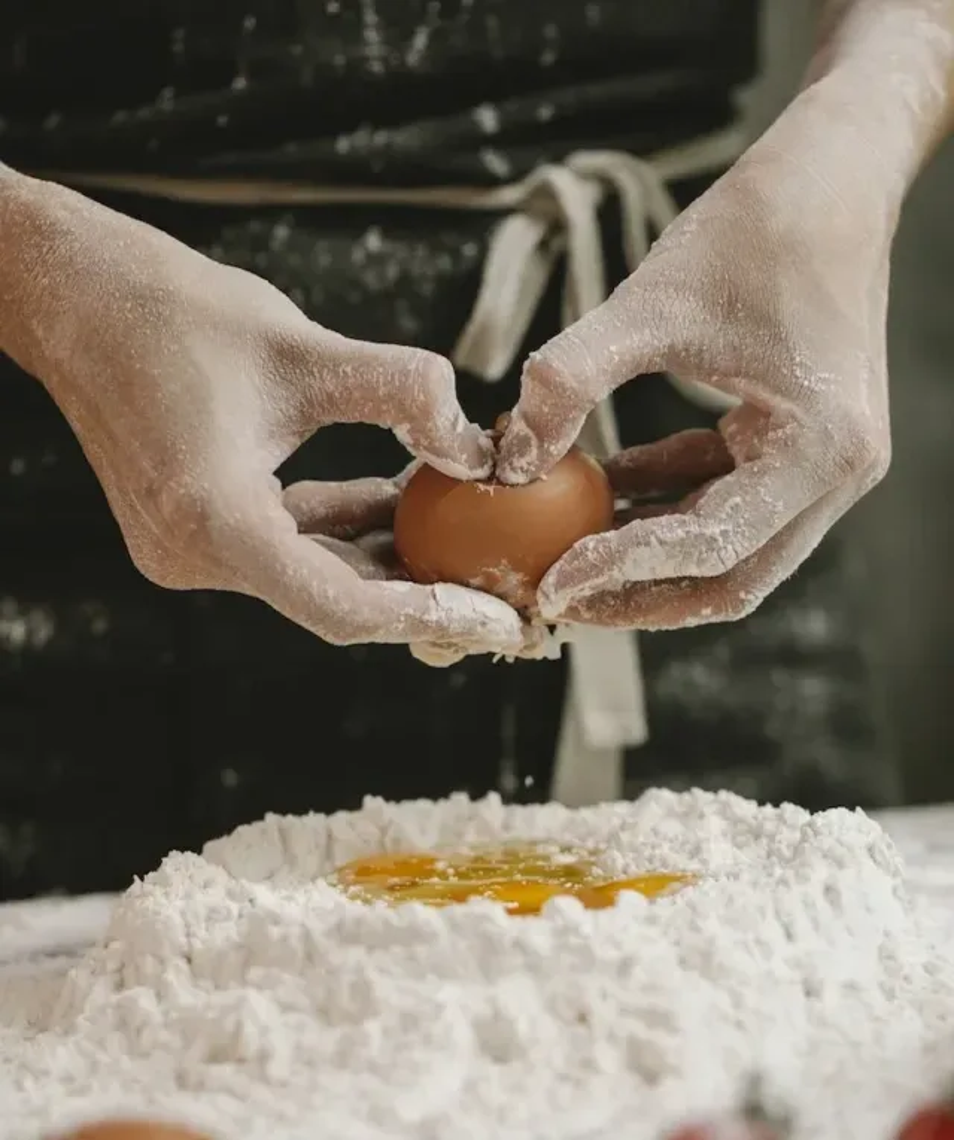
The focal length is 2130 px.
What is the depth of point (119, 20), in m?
0.71
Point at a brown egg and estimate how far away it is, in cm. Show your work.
Position in the image: (500, 526)
Endpoints: (395, 547), (611, 504)
Span in pixels = √((611 − 395)² + (547 − 504)²) = 220 px
True span ≈ 5.5 cm
Distance from the camera = focal length × true span ÷ span in pixels = 2130 × 5.5 ÷ 220 = 53.2 cm
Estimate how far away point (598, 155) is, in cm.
74.1
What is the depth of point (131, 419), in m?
0.52
